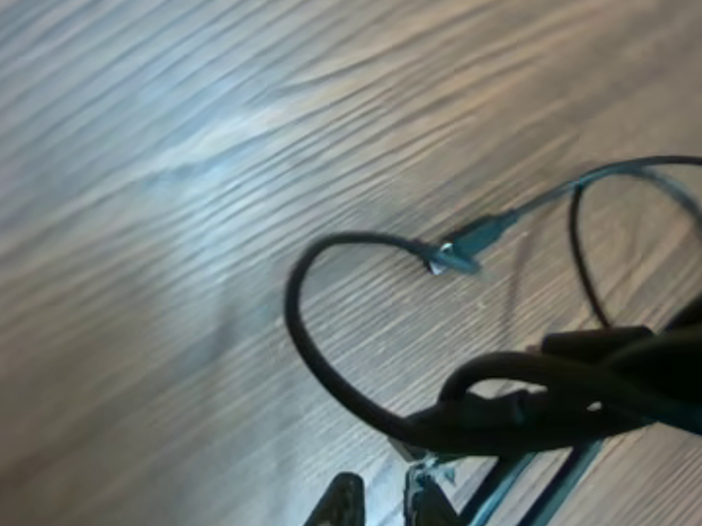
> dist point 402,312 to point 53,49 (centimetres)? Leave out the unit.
17.6
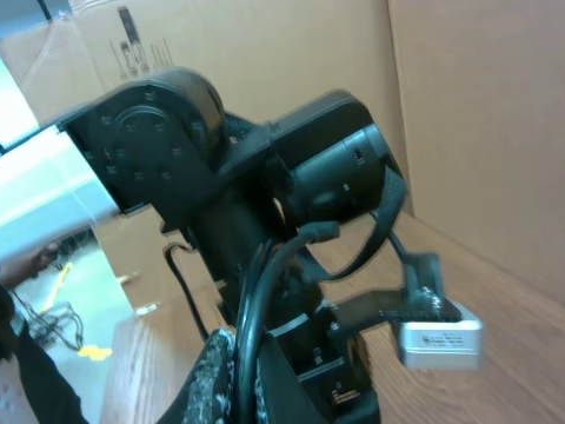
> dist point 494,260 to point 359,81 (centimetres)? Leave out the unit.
49.6
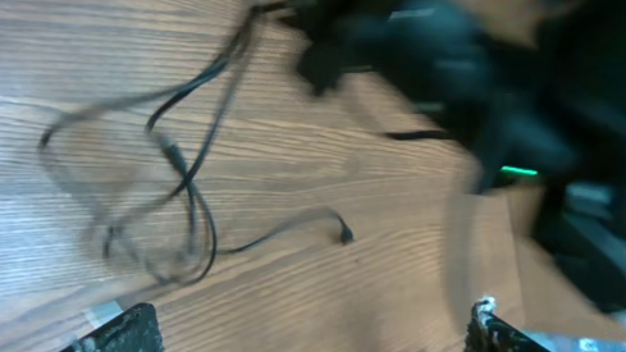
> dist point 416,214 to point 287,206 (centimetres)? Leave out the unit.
28.3
